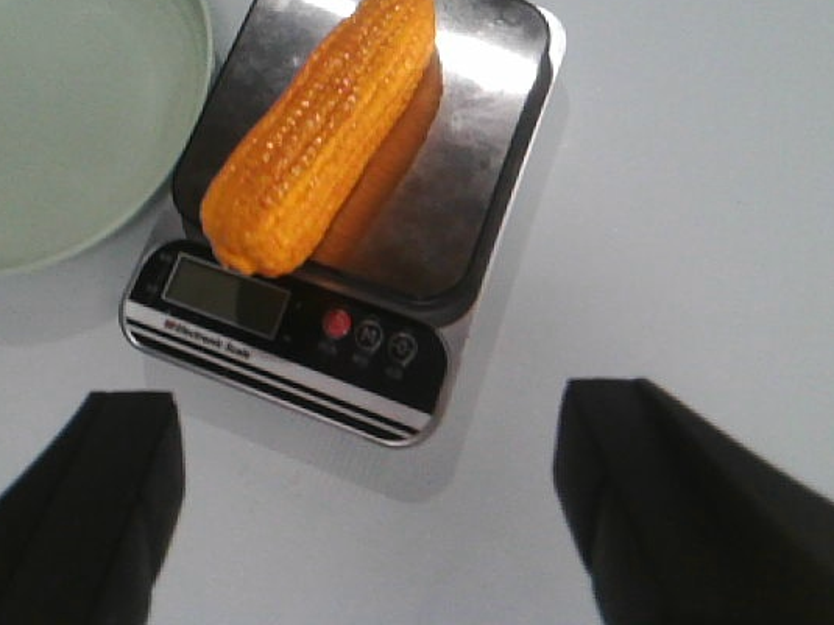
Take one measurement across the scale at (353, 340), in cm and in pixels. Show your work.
Actual size ≈ 14.1 cm
Edge pixels: (197, 123), (496, 239)
Size in the image = √((496 − 197)² + (239 − 123)²) = 321 px
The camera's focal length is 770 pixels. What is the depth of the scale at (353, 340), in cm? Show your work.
Depth = focal length × actual size / size in the image = 770 × 14.1 / 321 = 33.8 cm
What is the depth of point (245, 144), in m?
0.30
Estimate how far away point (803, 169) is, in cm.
33.2
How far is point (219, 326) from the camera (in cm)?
32.6
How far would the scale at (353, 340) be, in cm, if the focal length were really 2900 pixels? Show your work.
Depth = focal length × actual size / size in the image = 2900 × 14.1 / 321 = 127.4 cm
